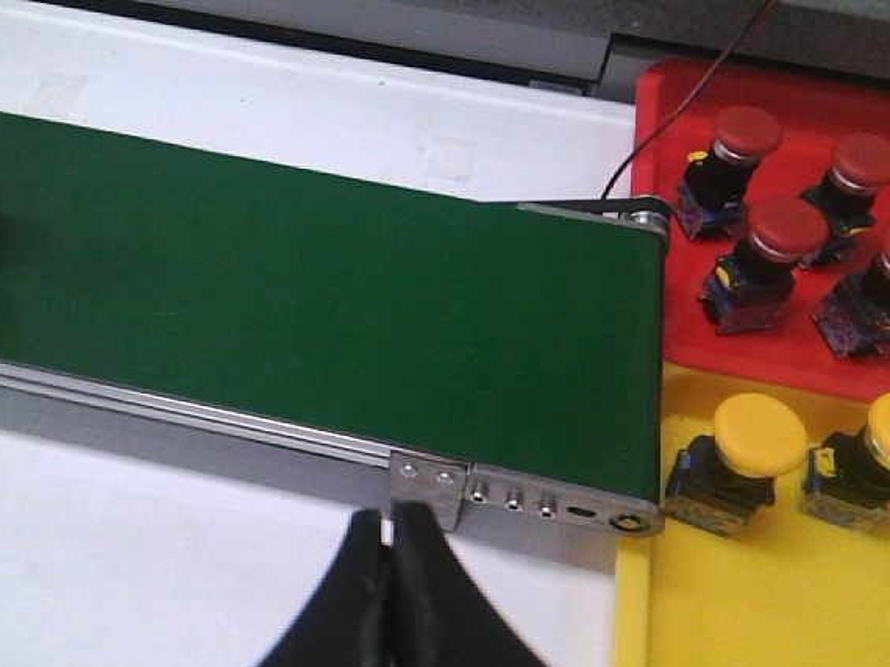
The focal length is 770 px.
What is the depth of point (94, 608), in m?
0.347
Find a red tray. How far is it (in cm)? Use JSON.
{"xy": [815, 110], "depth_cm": 51.9}
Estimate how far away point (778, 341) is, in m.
0.435
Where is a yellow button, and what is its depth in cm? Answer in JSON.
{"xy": [759, 433], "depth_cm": 31.6}
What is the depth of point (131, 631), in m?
0.342
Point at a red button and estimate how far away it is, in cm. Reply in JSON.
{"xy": [750, 131], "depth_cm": 42.1}
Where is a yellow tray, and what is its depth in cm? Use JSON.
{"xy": [753, 636], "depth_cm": 34.6}
